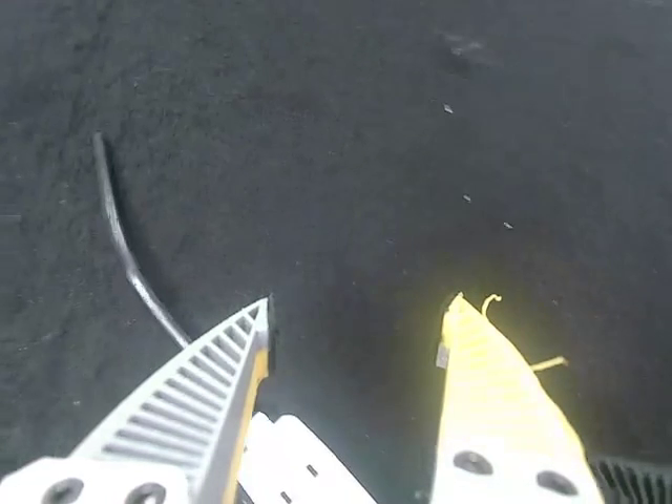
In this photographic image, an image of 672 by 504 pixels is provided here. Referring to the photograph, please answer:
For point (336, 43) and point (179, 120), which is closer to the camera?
point (179, 120)

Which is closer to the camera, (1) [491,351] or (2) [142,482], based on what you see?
(2) [142,482]

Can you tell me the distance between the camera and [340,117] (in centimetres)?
22.3

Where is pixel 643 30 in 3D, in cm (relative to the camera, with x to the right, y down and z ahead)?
(18.1, -12.1, 26.9)

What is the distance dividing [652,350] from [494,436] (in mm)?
191

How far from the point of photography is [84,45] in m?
0.211

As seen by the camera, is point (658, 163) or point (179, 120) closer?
point (179, 120)

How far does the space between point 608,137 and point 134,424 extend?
0.840ft

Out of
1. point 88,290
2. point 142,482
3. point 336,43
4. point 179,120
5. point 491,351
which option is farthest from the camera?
point 336,43

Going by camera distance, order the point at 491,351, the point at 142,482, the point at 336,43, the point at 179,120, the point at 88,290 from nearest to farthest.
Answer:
1. the point at 142,482
2. the point at 491,351
3. the point at 88,290
4. the point at 179,120
5. the point at 336,43

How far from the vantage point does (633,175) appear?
242 millimetres

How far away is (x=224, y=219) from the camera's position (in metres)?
0.200

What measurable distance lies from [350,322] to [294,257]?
3.6 centimetres

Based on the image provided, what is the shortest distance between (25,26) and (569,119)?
26.1cm

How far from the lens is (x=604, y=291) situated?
0.222 m

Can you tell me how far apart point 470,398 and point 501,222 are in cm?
15.5

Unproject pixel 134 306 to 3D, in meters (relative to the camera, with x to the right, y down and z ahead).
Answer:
(-0.073, 0.023, 0.185)

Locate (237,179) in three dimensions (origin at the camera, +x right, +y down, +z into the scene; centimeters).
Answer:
(-3.7, -2.9, 20.6)

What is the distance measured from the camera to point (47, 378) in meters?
0.173

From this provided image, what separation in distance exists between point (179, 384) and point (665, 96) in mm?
292

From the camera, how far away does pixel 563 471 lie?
6.8 cm

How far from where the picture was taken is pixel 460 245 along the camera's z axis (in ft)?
0.709

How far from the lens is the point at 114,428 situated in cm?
8.3
